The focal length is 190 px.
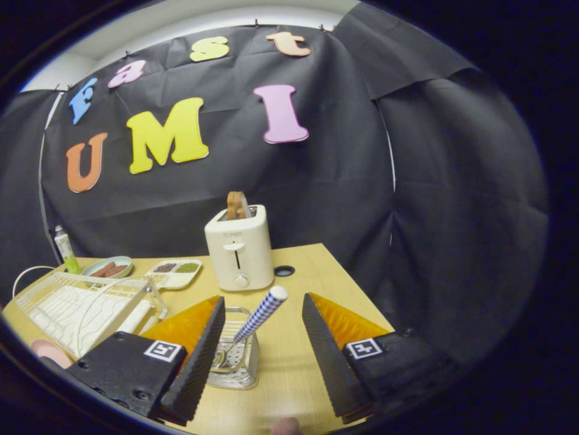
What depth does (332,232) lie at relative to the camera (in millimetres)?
776

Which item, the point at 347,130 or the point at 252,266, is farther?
the point at 347,130

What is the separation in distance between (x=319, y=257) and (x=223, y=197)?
1.345ft

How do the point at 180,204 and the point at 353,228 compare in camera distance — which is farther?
the point at 353,228

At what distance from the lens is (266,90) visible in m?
0.61

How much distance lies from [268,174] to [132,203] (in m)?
0.57

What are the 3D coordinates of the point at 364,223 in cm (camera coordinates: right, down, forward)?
(32.3, 2.9, 78.8)

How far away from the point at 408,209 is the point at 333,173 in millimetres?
346

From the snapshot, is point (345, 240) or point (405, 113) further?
point (345, 240)

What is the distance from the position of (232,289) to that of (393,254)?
718 mm

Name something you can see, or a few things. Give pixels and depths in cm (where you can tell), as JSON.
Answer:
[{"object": "wooden table", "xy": [318, 272], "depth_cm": 44.7}, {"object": "toaster", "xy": [240, 251], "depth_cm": 34.4}, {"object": "small bottle", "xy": [65, 249]}, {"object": "white dish rack", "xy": [83, 305]}, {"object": "shallow dish", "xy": [108, 266], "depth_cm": 42.8}, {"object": "basket", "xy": [235, 350]}]

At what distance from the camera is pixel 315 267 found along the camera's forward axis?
18.71 inches

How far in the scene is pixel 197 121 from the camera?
23.43 inches

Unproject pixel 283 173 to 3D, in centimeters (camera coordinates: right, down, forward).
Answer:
(-1.8, -18.6, 69.8)

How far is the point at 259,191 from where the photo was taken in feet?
2.28

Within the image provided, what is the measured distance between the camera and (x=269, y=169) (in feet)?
2.25

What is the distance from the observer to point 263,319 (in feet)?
0.39

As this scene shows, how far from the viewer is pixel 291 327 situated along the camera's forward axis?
0.27 m
